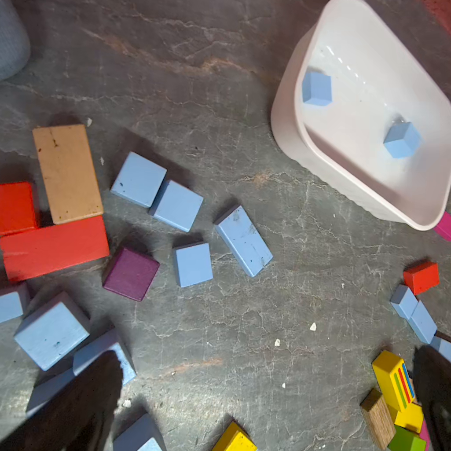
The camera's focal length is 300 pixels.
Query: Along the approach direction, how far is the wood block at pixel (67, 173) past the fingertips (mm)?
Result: Approximately 120 mm
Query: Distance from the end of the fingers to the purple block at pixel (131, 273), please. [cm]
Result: Approximately 15.6 cm
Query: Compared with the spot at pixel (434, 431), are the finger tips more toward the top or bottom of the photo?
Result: Top
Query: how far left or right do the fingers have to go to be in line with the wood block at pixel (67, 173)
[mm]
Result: 133 mm to the left
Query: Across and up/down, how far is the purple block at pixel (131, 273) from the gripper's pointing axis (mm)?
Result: 99 mm to the left, then 57 mm down
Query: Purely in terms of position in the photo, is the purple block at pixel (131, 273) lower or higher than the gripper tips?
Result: Higher
